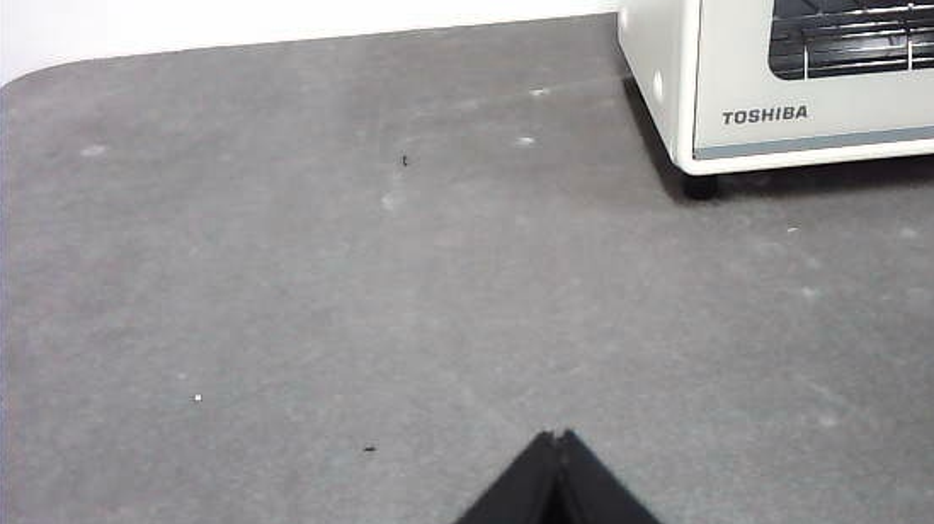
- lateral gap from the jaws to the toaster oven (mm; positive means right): 112
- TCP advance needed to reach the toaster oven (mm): 259
